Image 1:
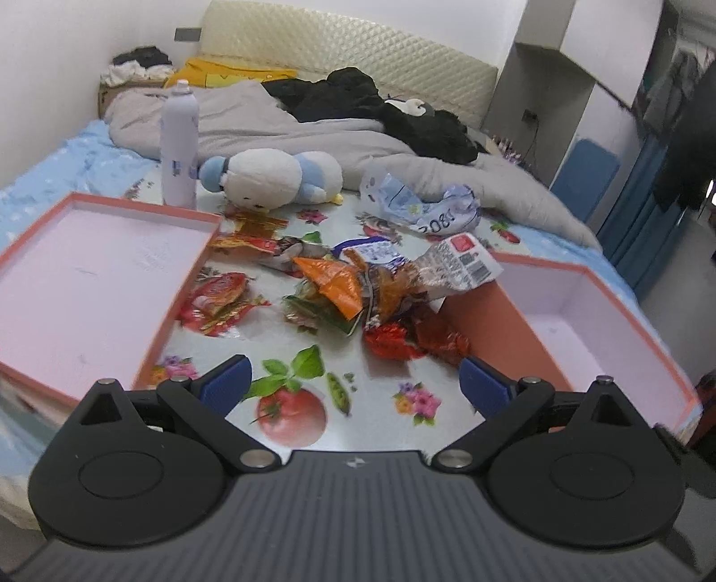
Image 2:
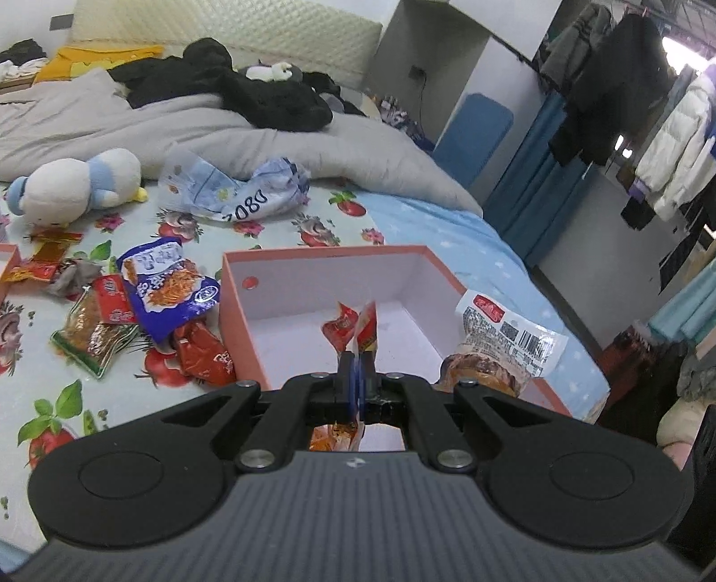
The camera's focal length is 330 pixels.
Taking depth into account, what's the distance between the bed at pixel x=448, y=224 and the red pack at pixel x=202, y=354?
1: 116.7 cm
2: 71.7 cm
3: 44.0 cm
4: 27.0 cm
2
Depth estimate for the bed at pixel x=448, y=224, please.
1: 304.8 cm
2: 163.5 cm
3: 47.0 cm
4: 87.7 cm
4
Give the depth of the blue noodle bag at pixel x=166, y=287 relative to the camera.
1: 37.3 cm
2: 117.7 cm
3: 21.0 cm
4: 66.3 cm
1
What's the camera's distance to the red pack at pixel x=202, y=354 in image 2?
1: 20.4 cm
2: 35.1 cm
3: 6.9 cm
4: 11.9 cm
2
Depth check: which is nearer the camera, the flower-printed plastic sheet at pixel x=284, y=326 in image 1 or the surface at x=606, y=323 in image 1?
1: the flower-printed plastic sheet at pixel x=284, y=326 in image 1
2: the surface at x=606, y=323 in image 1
1
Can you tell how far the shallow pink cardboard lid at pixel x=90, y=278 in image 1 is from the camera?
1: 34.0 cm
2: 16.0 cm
1
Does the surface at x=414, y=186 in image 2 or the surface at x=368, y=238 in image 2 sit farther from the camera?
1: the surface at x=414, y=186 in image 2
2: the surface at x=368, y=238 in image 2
1
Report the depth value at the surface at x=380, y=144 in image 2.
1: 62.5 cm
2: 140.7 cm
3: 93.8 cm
3
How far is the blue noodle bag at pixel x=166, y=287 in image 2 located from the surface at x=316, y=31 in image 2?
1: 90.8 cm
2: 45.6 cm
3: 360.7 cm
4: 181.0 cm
4
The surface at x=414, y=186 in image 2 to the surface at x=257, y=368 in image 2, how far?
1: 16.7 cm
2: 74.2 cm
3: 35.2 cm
2
